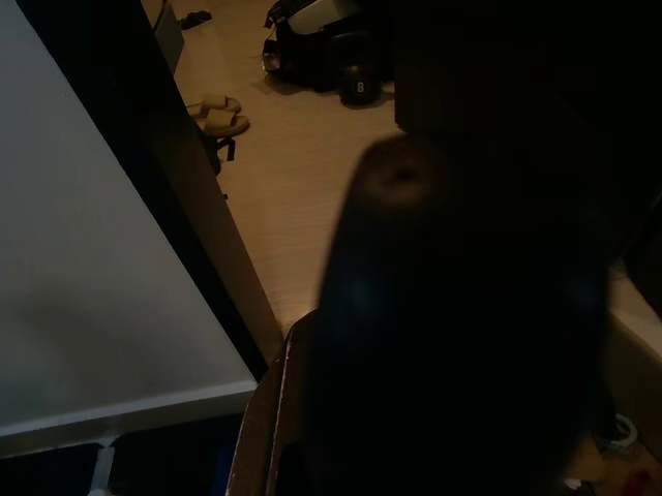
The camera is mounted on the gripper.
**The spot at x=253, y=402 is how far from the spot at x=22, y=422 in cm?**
100.3 centimeters.

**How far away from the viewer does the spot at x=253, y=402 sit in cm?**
7.4 centimeters.

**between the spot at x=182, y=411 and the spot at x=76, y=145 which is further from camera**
The spot at x=182, y=411.

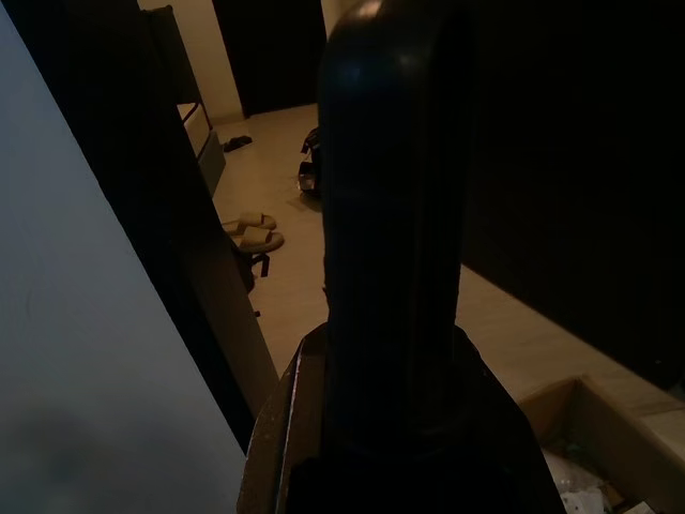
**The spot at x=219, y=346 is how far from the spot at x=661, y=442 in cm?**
73.6 centimeters.

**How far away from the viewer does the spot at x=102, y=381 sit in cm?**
51.5 centimeters.

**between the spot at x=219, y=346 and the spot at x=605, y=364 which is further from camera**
The spot at x=605, y=364.

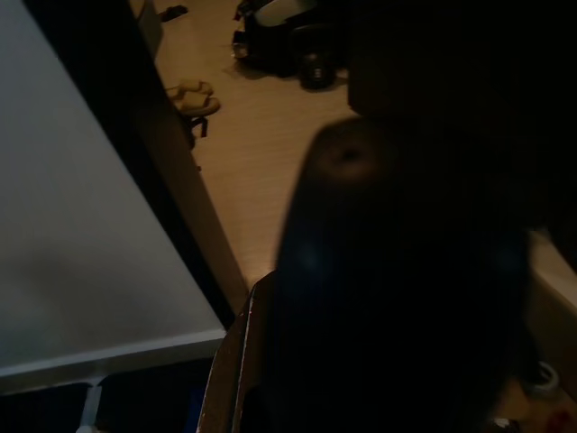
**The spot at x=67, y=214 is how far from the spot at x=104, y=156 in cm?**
12.4 centimeters.

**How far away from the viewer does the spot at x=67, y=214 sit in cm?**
50.0 centimeters.

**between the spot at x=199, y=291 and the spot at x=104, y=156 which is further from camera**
The spot at x=199, y=291.

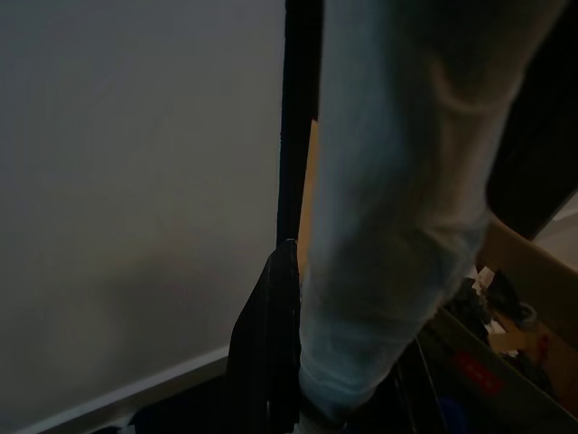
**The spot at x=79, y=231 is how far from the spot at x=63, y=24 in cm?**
22.0 centimeters.

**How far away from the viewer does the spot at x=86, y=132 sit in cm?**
33.5 centimeters.

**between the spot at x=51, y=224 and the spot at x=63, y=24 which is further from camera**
The spot at x=51, y=224.

